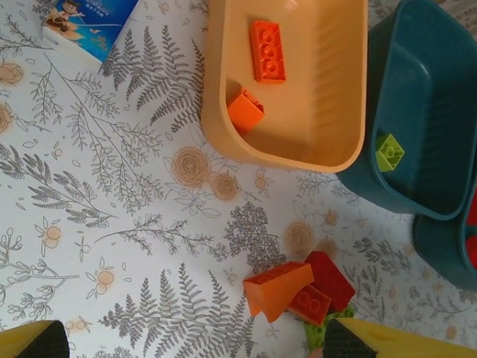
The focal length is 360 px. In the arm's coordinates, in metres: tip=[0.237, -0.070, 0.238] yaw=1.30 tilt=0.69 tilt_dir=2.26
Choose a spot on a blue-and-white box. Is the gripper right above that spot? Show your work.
Blue-and-white box: pixel (89, 16)
Spot straight below the gripper: (78, 271)
Gap right in the image ≈ 0.001 m
Gap up in the image ≈ 0.207 m
Image right, in the arm's axes = (cos(yaw), sin(yaw)) = (cos(1.30), sin(1.30)) = (0.267, 0.964)
Image up, in the arm's axes = (-sin(yaw), cos(yaw)) = (-0.964, 0.267)
Move = gap right × image right + gap up × image up = 0.001 × (0.267, 0.964) + 0.207 × (-0.964, 0.267) = (-0.199, 0.056) m
Target = tip + move = (0.237, -0.070) + (-0.199, 0.056) = (0.038, -0.014) m
Distance to move = √((-0.199)² + 0.056²) = 0.207 m
Lined up (within 0.02 m)? 0.207 ≥ 0.02, so no
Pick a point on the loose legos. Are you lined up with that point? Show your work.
Loose legos: pixel (295, 292)
Spot straight below the gripper: (78, 271)
Gap right in the image ≈ 0.200 m
Gap up in the image ≈ -0.028 m
Image right, in the arm's axes = (cos(yaw), sin(yaw)) = (cos(1.30), sin(1.30)) = (0.267, 0.964)
Image up, in the arm's axes = (-sin(yaw), cos(yaw)) = (-0.964, 0.267)
Move = gap right × image right + gap up × image up = 0.200 × (0.267, 0.964) + (-0.028) × (-0.964, 0.267) = (0.080, 0.185) m
Target = tip + move = (0.237, -0.070) + (0.080, 0.185) = (0.317, 0.115) m
Distance to move = √(0.080² + 0.185²) = 0.202 m
Lined up (within 0.02 m)? 0.202 ≥ 0.02, so no
